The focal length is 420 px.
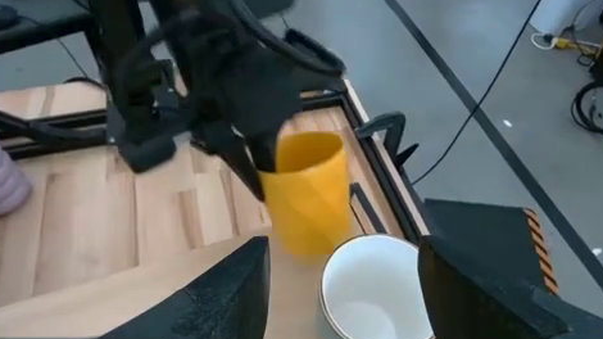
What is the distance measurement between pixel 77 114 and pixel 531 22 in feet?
9.404

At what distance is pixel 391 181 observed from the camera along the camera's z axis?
69.0cm

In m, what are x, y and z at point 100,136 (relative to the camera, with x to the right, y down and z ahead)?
(-0.347, -0.056, 0.727)

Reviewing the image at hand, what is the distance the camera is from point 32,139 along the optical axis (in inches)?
26.83

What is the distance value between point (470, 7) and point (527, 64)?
651mm

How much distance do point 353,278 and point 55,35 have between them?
2.845 feet

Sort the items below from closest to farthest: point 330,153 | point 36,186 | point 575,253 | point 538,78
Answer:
1. point 330,153
2. point 36,186
3. point 575,253
4. point 538,78

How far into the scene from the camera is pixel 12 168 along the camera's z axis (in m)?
0.621

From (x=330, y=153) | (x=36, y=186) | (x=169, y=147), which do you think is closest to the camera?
(x=169, y=147)

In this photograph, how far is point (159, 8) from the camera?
11.62 inches

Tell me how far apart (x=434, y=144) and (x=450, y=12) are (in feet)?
4.196

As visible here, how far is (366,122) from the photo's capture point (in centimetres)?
77.2

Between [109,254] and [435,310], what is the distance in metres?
0.599

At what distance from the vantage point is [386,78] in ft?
7.504

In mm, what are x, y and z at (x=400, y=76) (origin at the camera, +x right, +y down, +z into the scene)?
(551, -512, 2310)

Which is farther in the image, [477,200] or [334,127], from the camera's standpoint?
[477,200]

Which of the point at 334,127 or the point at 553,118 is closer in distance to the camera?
the point at 334,127

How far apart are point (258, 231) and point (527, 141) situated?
195.1cm

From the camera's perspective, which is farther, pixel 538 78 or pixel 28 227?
pixel 538 78

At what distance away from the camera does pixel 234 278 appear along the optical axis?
79 mm

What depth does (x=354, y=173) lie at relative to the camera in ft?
2.342

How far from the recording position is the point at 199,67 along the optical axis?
296 millimetres

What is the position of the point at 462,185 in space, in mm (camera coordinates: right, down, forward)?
(712, 72, 1828)
